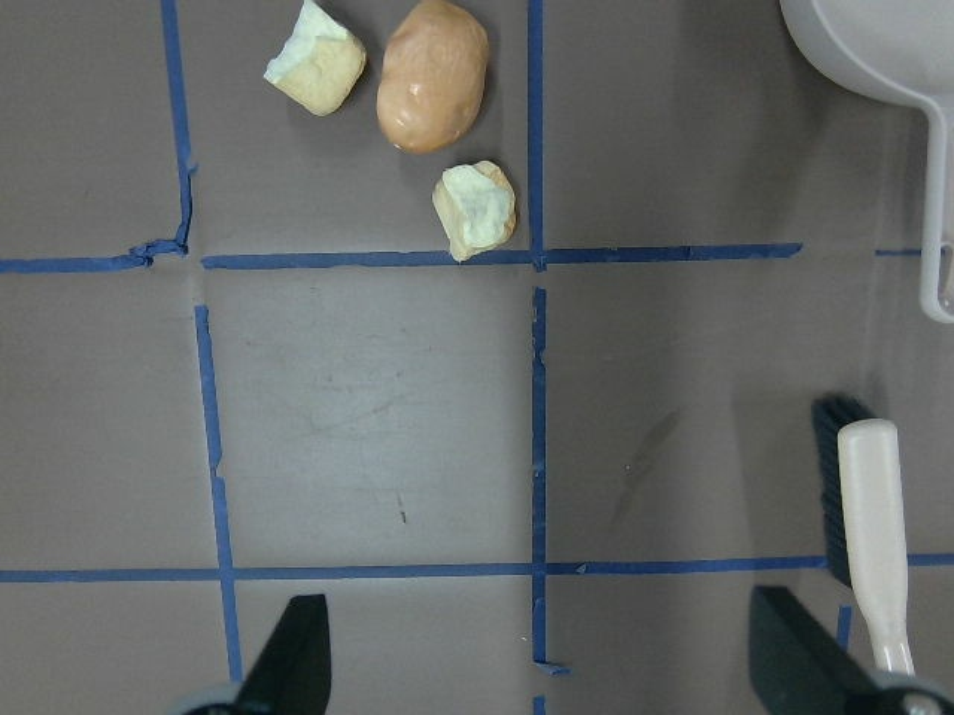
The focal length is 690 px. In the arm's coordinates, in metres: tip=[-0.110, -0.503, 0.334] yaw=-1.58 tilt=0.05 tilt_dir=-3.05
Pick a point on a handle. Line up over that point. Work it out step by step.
Handle: at (869, 465)
Where the gripper would land: (499, 363)
Error right in the picture ≈ 0.243 m
Error up in the picture ≈ -0.066 m
Picture right, in the arm's axes = (cos(yaw), sin(yaw)) = (cos(-1.58), sin(-1.58)) = (-0.009, -1.000)
Picture up, in the arm's axes = (-sin(yaw), cos(yaw)) = (1.000, -0.009)
Move = error right × picture right + error up × picture up = 0.243 × (-0.009, -1.000) + (-0.066) × (1.000, -0.009) = (-0.068, -0.242) m
Goal = tip + move = (-0.110, -0.503) + (-0.068, -0.242) = (-0.178, -0.745) m
Distance to move = √((-0.068)² + (-0.242)²) = 0.251 m
Lined up to begin with (within 0.02 m)? 0.251 ≥ 0.02, so no
